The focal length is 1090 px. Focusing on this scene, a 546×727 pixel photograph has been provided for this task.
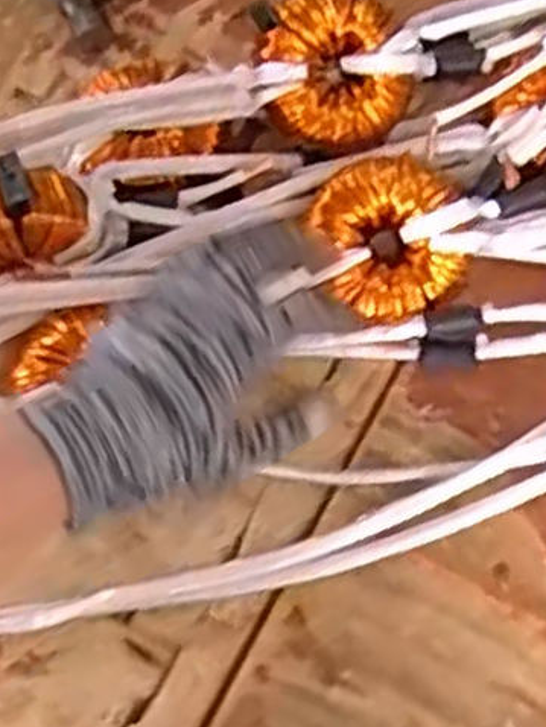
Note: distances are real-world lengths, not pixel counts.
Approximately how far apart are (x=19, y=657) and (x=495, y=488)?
252 mm

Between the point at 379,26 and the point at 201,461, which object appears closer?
the point at 201,461

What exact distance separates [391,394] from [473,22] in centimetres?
23.0

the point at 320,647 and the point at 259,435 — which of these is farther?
the point at 320,647

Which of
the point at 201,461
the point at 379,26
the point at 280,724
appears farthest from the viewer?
the point at 379,26

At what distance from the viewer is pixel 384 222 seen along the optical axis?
57.3cm

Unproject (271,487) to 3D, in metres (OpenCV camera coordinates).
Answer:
(0.000, 0.065, 0.579)

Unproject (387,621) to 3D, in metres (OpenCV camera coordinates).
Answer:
(0.058, 0.128, 0.549)

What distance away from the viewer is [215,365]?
1.437ft

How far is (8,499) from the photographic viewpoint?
1.425 feet

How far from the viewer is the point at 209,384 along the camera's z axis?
0.435 metres

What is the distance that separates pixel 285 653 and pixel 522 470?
5.94 inches

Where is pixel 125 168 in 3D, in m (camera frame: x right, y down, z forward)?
(-0.080, -0.107, 0.597)

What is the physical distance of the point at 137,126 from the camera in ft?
1.982

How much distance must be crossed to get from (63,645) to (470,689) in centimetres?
20.3

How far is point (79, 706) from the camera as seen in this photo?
550mm

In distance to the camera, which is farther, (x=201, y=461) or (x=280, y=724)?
(x=280, y=724)

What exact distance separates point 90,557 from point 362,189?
0.787ft

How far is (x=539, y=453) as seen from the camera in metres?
0.549

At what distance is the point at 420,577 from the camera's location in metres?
0.556

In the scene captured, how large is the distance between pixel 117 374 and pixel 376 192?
0.648 ft

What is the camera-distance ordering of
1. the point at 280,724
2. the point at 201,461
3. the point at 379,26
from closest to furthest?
the point at 201,461
the point at 280,724
the point at 379,26

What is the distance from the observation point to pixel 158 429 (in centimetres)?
43.4
